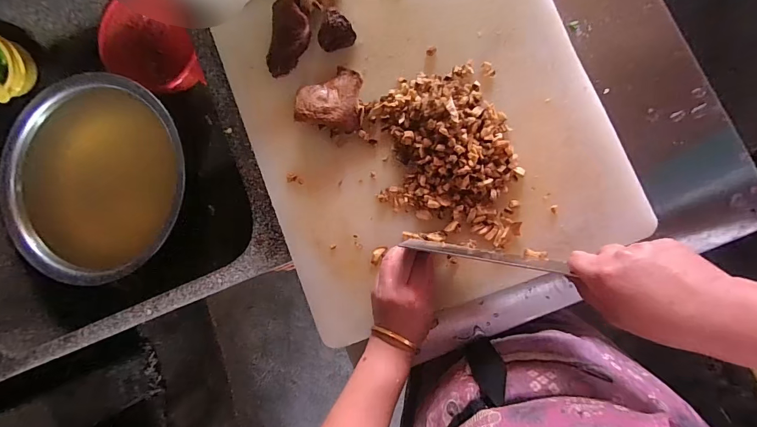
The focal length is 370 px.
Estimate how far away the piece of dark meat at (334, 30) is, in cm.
44.7
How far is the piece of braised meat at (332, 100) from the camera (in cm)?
43.7
